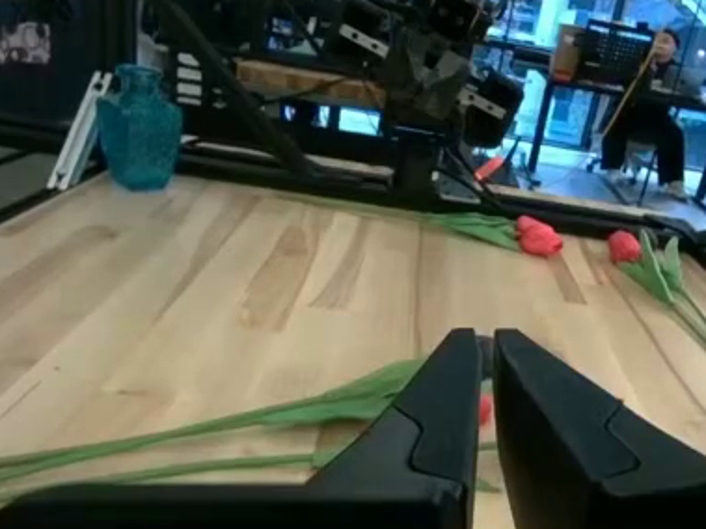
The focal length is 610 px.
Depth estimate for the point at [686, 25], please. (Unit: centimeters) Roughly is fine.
~350 cm
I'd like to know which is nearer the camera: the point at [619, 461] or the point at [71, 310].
the point at [619, 461]
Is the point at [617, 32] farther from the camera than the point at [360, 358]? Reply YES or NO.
YES
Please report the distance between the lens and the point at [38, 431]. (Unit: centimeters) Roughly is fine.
~34 cm
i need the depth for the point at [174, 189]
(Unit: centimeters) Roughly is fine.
~73 cm
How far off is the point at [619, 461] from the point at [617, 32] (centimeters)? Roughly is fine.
~373 cm
